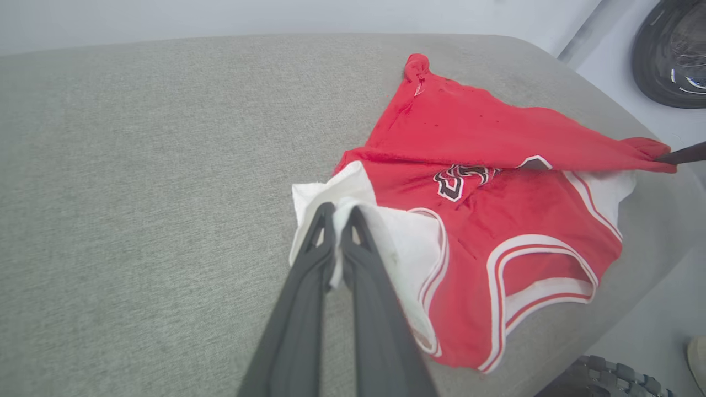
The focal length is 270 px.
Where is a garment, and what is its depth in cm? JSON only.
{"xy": [501, 178], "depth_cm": 27.7}
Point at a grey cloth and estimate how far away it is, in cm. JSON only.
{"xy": [165, 133], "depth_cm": 23.7}
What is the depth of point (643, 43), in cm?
85.0
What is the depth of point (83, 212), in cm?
18.5
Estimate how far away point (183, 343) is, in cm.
15.8
